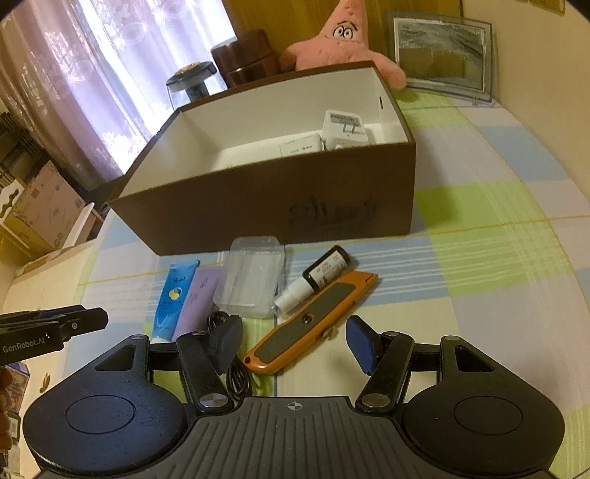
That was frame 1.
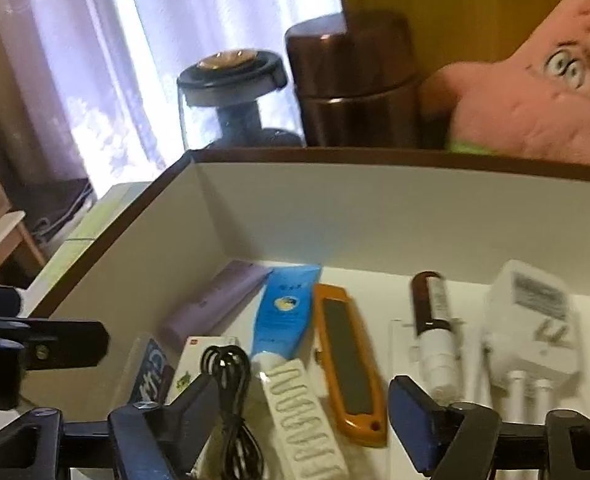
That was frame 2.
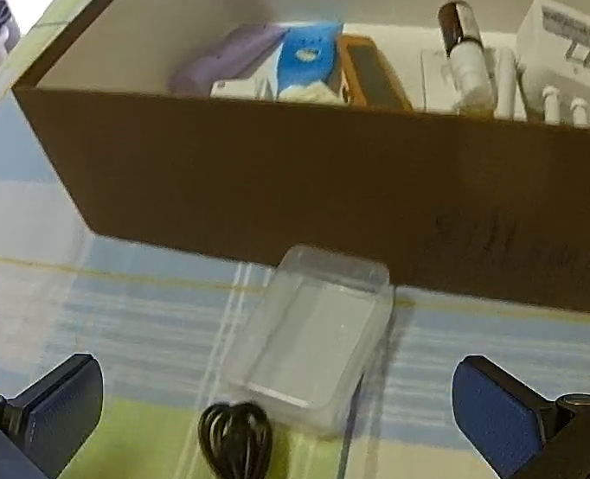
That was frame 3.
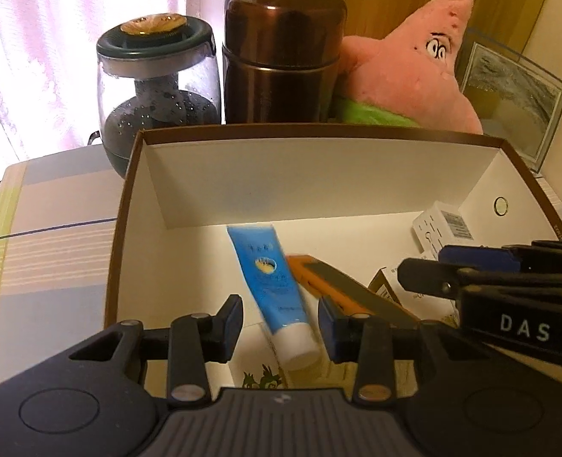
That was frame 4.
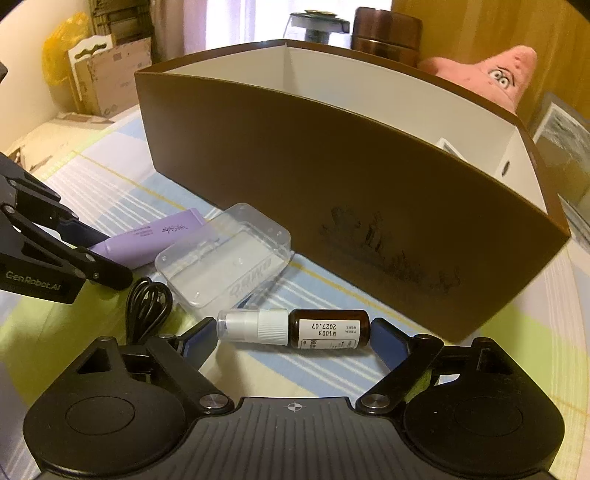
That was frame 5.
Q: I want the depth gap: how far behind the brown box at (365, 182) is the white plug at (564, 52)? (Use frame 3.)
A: 8.8 centimetres
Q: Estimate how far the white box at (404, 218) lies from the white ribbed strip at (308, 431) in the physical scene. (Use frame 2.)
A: 17.6 centimetres
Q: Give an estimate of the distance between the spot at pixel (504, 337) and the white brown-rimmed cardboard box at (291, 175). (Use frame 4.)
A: 20.6 centimetres
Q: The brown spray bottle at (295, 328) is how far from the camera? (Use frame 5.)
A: 14.3 centimetres
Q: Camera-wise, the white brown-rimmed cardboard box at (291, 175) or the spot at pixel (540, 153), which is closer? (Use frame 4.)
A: The white brown-rimmed cardboard box at (291, 175)
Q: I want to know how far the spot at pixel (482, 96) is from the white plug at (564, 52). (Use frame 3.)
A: 7.3 centimetres
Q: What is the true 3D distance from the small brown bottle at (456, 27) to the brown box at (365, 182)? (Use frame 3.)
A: 15.8 centimetres
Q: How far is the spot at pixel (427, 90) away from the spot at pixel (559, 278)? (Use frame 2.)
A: 20.9 centimetres
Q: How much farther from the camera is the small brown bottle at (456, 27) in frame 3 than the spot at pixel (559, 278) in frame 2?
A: 6.0 centimetres
